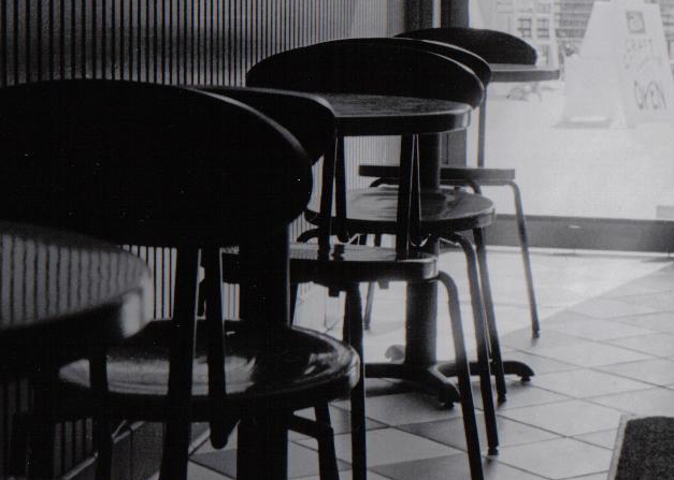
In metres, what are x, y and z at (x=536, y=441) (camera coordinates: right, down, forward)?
(0.44, 0.45, 3.30)

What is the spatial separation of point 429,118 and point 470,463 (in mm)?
850

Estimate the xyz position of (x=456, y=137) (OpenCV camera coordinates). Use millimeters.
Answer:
(490, -420, 6085)

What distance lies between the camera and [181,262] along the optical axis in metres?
1.42

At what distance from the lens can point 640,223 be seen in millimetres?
5851

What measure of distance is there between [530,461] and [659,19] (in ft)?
10.2

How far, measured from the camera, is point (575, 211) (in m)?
5.95

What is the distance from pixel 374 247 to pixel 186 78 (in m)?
0.61

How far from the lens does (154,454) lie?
304 centimetres

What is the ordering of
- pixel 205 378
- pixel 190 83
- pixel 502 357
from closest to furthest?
pixel 205 378 → pixel 190 83 → pixel 502 357

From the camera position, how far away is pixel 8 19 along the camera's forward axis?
2.29m

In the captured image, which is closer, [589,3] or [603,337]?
[603,337]

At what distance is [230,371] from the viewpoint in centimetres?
180

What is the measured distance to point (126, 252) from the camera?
1122 mm

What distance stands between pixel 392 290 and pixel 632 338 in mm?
976

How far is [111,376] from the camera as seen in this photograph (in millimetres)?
1764

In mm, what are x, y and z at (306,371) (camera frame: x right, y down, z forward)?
(-37, 159, 1796)

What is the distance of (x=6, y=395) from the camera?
233 cm

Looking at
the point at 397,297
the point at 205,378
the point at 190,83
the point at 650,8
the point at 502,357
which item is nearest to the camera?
the point at 205,378

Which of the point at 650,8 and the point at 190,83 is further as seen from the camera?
the point at 650,8

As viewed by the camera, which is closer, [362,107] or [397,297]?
[362,107]

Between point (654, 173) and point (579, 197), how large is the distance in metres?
0.30

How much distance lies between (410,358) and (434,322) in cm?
11
